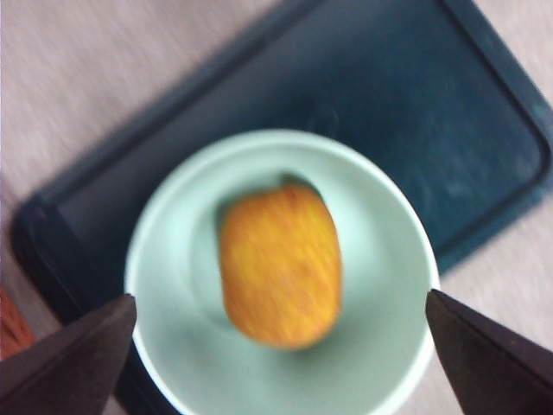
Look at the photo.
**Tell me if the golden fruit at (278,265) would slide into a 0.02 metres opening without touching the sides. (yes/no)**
No

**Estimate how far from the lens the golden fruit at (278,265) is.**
~0.170 metres

